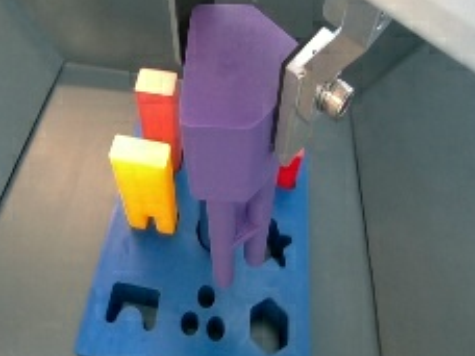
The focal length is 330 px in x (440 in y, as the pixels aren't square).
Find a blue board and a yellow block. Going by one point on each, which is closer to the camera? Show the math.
Blue board: pixel (240, 325), depth ≈ 32.9 cm
Yellow block: pixel (142, 169), depth ≈ 29.6 cm
Depths: 29.6 < 32.9
Closer: yellow block
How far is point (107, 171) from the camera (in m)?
0.46
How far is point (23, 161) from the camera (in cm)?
46.1
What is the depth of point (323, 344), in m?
0.37
